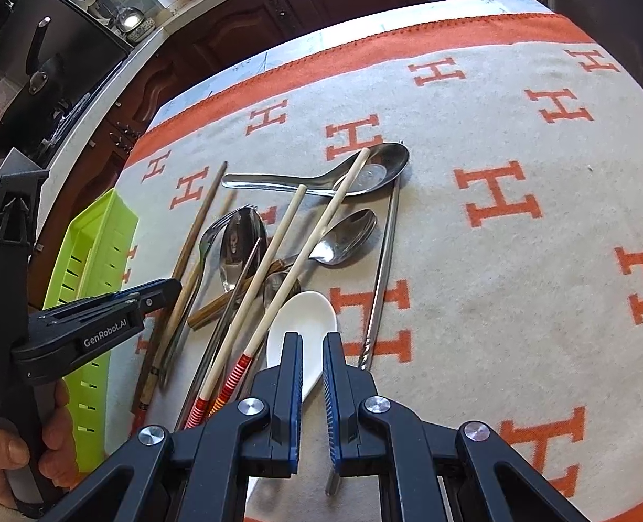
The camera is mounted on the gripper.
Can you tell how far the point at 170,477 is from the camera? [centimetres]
The depth of the point at 170,477 is 5.5 cm.
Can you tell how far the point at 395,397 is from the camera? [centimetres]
The depth of the point at 395,397 is 14.5 cm.
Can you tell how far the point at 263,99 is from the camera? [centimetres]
The depth of the point at 263,99 is 33.0 cm.
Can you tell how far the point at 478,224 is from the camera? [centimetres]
The depth of the point at 478,224 is 16.8 cm.
